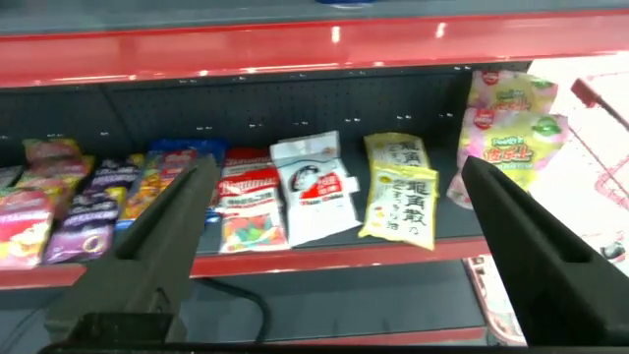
Determine whether the yellow packet near <399, 187> is narrower than 60 mm. Answer yes or no.
no
Who is nearer to the camera, the yellow packet near <399, 187> or the pink-and-green bag?
the pink-and-green bag
What's the distance to the white packet near <314, 187> from the camera position? I need it in mm.
638 mm
